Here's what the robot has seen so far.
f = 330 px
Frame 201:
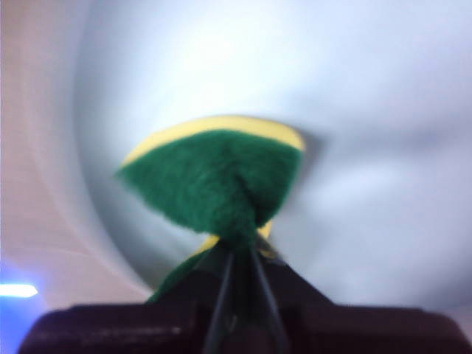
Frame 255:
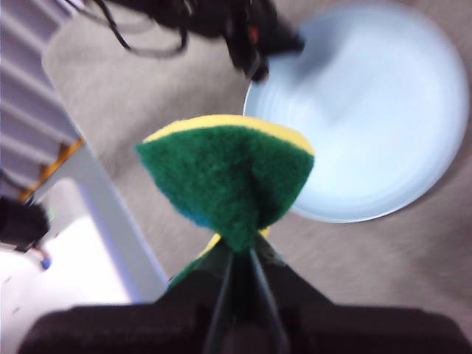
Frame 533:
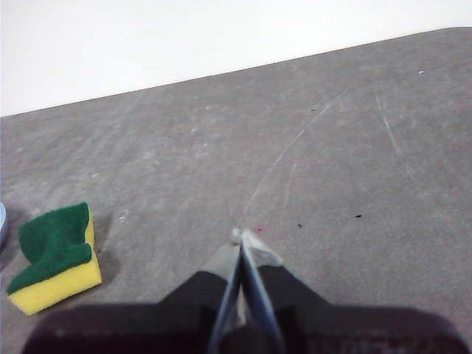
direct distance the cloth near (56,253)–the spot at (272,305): 265 millimeters
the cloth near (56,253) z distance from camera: 284 millimeters
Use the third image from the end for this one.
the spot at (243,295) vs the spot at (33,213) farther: the spot at (33,213)
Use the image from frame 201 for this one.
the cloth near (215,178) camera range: 176 millimeters
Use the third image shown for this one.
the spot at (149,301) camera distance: 268 millimeters
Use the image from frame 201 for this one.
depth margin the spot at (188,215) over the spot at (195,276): 94 millimeters
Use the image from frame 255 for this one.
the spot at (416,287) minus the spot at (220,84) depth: -162 millimeters
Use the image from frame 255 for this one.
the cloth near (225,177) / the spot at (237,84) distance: 358 millimeters
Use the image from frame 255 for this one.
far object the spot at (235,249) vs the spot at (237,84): the spot at (237,84)
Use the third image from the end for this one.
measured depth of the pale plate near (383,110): 186 millimeters
